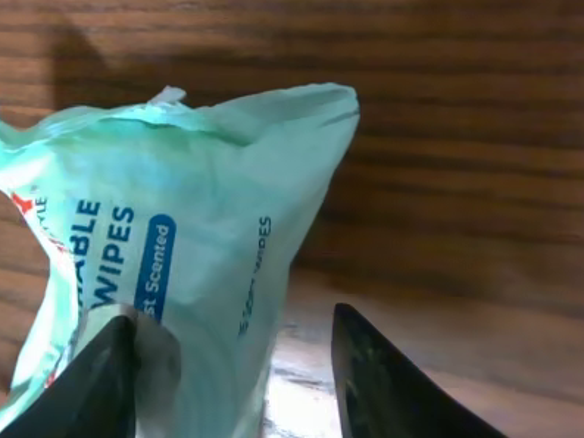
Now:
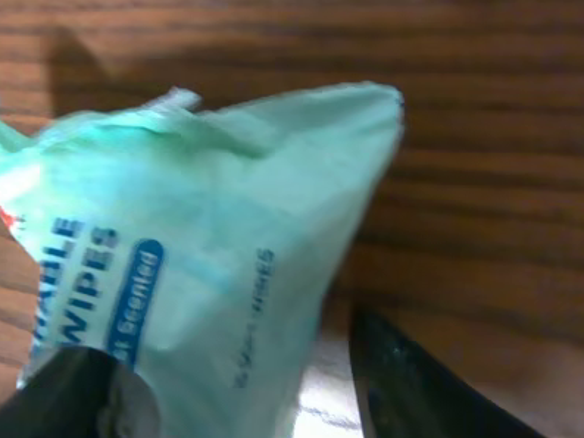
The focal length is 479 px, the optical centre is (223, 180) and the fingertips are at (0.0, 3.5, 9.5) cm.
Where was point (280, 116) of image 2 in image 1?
[260, 110]
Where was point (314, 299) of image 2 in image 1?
[288, 262]
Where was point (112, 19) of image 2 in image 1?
[103, 20]
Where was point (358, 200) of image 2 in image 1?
[328, 177]
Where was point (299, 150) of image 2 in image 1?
[278, 138]
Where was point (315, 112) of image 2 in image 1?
[289, 106]
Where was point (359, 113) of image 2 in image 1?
[324, 107]
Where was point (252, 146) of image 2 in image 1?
[239, 135]
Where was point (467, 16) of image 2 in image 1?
[407, 23]
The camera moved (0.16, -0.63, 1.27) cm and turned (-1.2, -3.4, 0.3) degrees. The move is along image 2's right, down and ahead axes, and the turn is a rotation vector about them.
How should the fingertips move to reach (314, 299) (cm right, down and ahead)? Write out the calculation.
Same point in image 1: (288, 262)
Lens distortion: small
Without the rotation = (288, 262) rotated by (1.2, 3.4, -0.3) degrees = (317, 252)
Disparity in y = 252 - 299 = -47 px
Pixels from centre = 252 - 180 = 72 px
Depth = (focal length * move down - pixels from centre * move ahead) / disparity = (479 * (-0.63) - 72 * 1.27) / (-47) = (-301.77 - 91.44) / (-47) = -393.21 / (-47) = 8.4 cm
Right of the camera = (x - centre x) * depth / focal length = (314 - 223) * 8.4 / 479 = 1.6 cm
Down from the camera = (y - centre y) * depth / focal length = (299 - 180) * 8.4 / 479 = 2.1 cm
From the fingertips = (right, down, depth) - fingertips = (1.6, 2.1, 8.4) - (0.0, 3.5, 9.5) = (1.6, -1.4, -1.1) cm
Between the fingers? maybe
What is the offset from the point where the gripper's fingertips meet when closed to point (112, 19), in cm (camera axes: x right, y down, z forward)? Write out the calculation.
Same point in image 1: (103, 20)
Lens distortion: small
Without the rotation = (103, 20) rotated by (1.2, 3.4, -0.3) degrees = (131, 11)
Disparity in x = 131 - 112 = 19 px
Pixels from centre = 131 - 223 = -92 px
Depth = (focal length * move right - pixels from centre * move ahead) / disparity = (479 * 0.16 - (-92) * 1.27) / 19 = (76.64 - (-116.84)) / 19 = 193.48 / 19 = 10.2 cm
Right of the camera = (x - centre x) * depth / focal length = (112 - 223) * 10.2 / 479 = -2.4 cm
Down from the camera = (y - centre y) * depth / focal length = (19 - 180) * 10.2 / 479 = -3.4 cm
From the fingertips = (right, down, depth) - fingertips = (-2.4, -3.4, 10.2) - (0.0, 3.5, 9.5) = (-2.4, -6.9, 0.7) cm
Between the fingers? no
